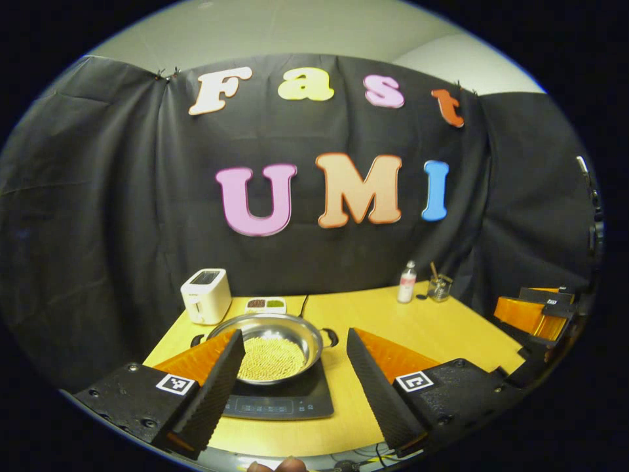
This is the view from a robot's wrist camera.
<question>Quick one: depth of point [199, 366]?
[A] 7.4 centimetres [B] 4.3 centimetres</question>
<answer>[A]</answer>
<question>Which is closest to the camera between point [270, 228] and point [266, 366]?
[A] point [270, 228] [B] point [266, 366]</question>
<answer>[B]</answer>
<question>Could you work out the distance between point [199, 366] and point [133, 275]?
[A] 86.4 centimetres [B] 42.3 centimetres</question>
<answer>[A]</answer>
